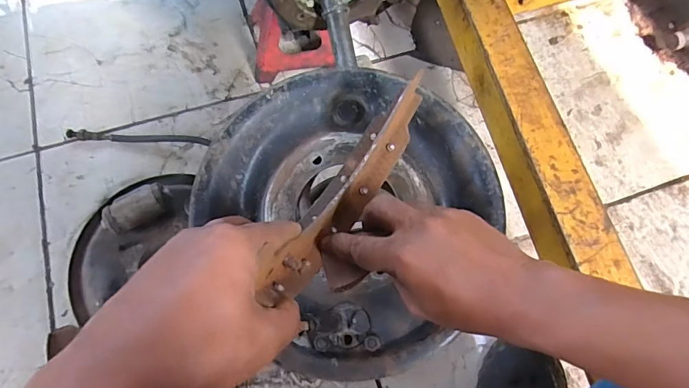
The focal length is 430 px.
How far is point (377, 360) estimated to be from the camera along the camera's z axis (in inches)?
13.89

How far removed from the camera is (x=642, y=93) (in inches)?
31.31

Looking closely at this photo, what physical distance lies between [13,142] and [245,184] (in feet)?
1.819

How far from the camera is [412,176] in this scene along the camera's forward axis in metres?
0.393

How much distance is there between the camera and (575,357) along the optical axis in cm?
24.2

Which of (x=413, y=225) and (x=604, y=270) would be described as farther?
(x=604, y=270)

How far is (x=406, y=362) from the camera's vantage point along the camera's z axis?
13.86 inches

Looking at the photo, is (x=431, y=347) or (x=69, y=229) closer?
(x=431, y=347)

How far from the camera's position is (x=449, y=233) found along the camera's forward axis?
0.278 metres

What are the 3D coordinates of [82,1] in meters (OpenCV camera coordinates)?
(-0.500, -0.367, 0.827)

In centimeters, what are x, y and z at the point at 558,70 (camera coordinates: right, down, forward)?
(40.5, -23.4, 81.8)

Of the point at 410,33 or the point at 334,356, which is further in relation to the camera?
the point at 410,33

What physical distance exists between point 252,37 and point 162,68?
0.574 ft

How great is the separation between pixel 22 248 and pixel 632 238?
3.127 feet

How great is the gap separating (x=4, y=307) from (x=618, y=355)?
740 mm

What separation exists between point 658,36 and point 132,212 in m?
0.987

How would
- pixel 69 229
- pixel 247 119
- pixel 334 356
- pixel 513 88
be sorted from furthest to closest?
1. pixel 69 229
2. pixel 513 88
3. pixel 247 119
4. pixel 334 356

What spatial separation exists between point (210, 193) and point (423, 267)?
0.208 m

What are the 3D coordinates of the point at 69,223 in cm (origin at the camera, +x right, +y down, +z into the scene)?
(-42.4, 4.5, 66.8)

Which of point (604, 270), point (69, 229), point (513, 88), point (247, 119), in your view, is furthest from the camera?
point (69, 229)

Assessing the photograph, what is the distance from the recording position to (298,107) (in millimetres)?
405

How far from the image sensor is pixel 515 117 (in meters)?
0.584

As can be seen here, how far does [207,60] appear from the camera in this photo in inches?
31.33
